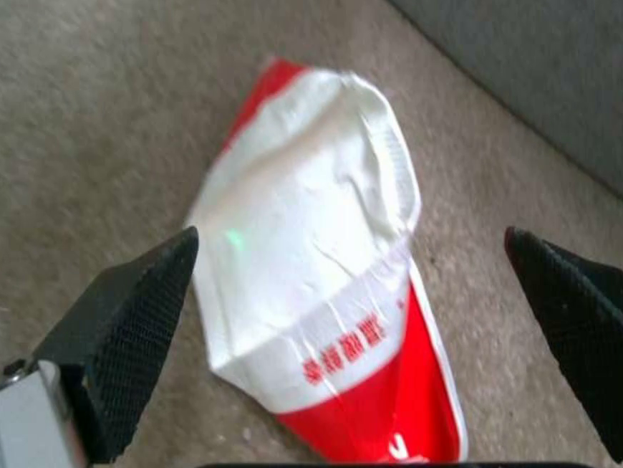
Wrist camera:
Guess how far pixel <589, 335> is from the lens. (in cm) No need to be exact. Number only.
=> 8
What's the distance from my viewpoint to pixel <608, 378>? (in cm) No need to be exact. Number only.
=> 8
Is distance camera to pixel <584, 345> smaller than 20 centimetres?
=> Yes
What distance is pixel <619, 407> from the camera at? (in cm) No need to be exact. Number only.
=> 8
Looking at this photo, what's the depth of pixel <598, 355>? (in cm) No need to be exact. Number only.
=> 8
